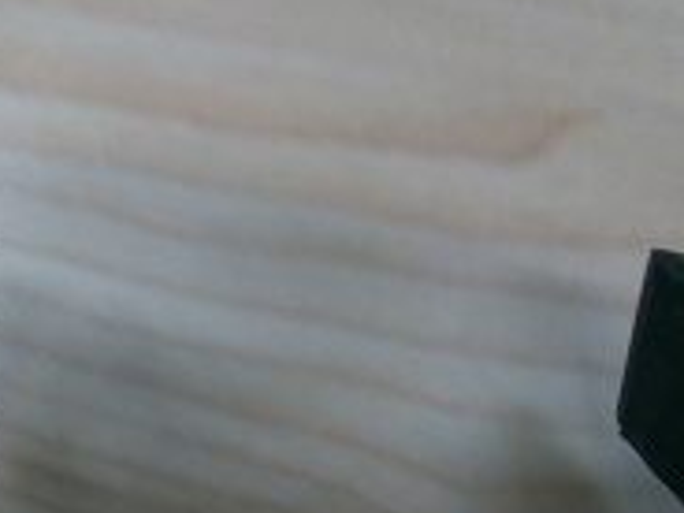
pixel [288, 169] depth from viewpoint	13.3 cm
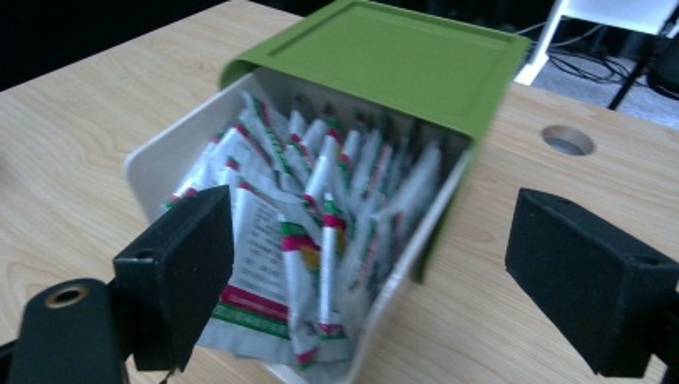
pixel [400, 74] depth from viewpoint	20.3 cm
